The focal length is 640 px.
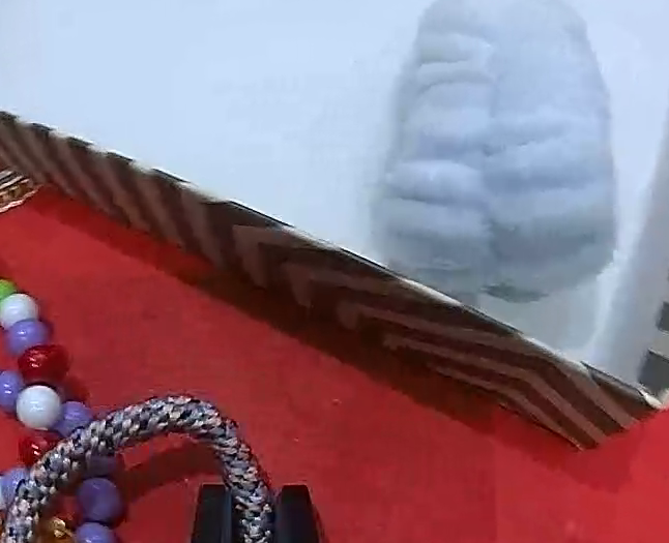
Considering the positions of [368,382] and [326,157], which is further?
[326,157]

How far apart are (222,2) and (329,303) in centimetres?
11.8

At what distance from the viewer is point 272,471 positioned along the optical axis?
0.13 metres

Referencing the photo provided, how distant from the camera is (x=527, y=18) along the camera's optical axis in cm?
14.3

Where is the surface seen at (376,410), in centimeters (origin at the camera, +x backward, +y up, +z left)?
(-13.6, -3.0, -0.9)

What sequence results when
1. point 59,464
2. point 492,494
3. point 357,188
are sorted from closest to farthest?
1. point 59,464
2. point 492,494
3. point 357,188

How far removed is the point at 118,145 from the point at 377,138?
0.229 ft

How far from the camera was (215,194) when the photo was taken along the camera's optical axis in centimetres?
11.4

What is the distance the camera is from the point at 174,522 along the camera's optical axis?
12.2 cm

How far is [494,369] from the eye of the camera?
118mm

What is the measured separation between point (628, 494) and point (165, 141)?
0.14m

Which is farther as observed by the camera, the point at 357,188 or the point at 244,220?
the point at 357,188

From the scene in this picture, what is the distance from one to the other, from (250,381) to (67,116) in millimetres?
97

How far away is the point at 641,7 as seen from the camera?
0.659 feet

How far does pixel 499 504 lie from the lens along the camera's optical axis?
12.7 cm

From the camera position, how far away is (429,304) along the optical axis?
10.8cm

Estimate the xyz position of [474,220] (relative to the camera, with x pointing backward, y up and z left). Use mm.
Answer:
(-122, 10, -27)

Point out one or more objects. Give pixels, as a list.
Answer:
- grey-and-white braided rope bracelet (129, 439)
- multicoloured bead strand (15, 381)
